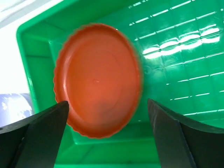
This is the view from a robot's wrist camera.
> How far is the binned red plate located at (98, 80) laterally from where the fingertips are (cm)? Roughly is fine. Just the number. Count right as positive.
-2
> What's the approach-axis offset to the binned red plate located at (98, 80) from the fingertips (cm)? Roughly is fine. Just the number.
7
